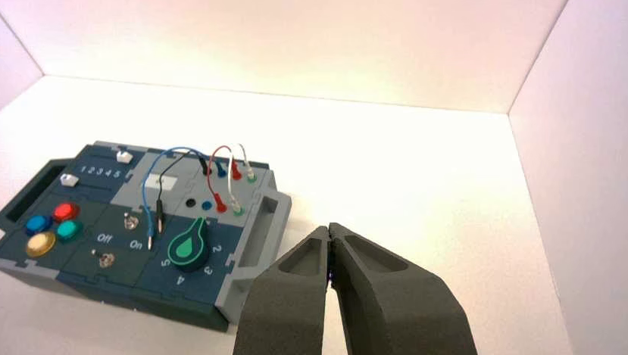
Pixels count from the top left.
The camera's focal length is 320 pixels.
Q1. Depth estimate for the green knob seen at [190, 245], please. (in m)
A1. 0.371 m.

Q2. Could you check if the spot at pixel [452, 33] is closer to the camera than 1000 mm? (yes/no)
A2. Yes.

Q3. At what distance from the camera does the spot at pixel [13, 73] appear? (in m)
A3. 0.746 m.

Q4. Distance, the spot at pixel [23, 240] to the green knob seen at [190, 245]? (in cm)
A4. 23.3 cm.

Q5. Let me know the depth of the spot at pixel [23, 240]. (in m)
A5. 0.403 m.

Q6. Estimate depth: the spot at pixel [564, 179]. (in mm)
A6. 446 mm.

